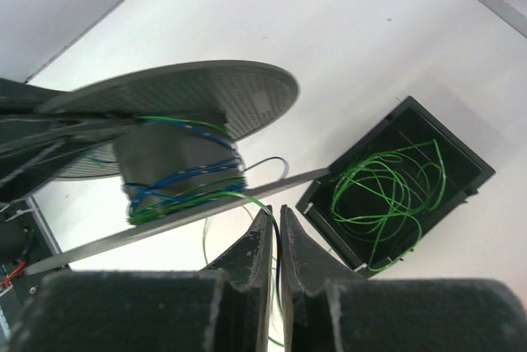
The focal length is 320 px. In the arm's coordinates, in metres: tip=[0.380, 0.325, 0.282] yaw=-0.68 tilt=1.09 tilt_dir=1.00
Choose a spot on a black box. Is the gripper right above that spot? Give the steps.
Black box: at (416, 149)
Going straight down, the gripper lands at: (319, 227)
Error right in the image ≈ 0.126 m
Error up in the image ≈ 0.097 m
Image right, in the arm's axes = (cos(yaw), sin(yaw)) = (cos(-0.68), sin(-0.68)) = (0.778, -0.629)
Image up, in the arm's axes = (-sin(yaw), cos(yaw)) = (0.629, 0.778)
Move = error right × image right + error up × image up = 0.126 × (0.778, -0.629) + 0.097 × (0.629, 0.778) = (0.159, -0.004) m
New position = tip + move = (0.380, 0.325) + (0.159, -0.004) = (0.539, 0.321) m
Distance to move = √(0.159² + (-0.004)²) = 0.159 m
Lined up (within 0.02 m)? 0.159 ≥ 0.02, so no
